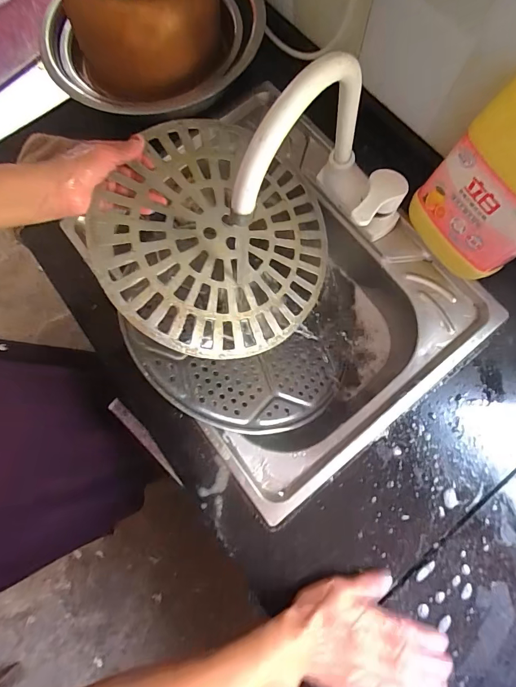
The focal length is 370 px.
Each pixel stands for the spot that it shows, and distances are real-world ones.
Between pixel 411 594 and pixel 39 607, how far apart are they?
1.114 m

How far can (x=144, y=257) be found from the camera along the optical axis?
41.9 centimetres

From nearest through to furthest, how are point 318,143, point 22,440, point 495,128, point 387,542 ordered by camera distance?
point 495,128 → point 387,542 → point 318,143 → point 22,440

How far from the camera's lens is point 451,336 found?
1.678 feet

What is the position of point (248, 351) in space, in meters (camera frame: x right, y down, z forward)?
(-0.011, 0.005, 0.466)

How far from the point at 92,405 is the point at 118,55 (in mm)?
551

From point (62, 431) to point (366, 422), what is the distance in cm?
48.6

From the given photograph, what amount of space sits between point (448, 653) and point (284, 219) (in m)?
0.526

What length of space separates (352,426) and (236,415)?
15.3 centimetres

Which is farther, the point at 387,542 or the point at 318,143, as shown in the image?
the point at 318,143

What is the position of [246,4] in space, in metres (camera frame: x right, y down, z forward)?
(-0.017, -0.539, 0.520)

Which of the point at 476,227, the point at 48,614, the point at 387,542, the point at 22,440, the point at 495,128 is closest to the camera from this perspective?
the point at 495,128

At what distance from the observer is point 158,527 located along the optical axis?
118.9 centimetres

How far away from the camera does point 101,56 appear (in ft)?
1.596

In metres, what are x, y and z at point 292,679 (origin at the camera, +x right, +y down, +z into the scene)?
(0.035, 0.326, 0.418)

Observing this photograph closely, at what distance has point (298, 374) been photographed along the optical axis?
0.588 m

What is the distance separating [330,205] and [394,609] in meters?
0.510

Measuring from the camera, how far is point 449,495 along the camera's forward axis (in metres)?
0.476

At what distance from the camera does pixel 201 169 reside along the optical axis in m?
0.442

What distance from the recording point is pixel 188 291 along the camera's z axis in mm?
435

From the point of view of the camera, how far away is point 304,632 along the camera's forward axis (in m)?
0.421

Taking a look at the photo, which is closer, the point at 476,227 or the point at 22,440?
the point at 476,227

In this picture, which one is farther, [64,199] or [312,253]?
[312,253]
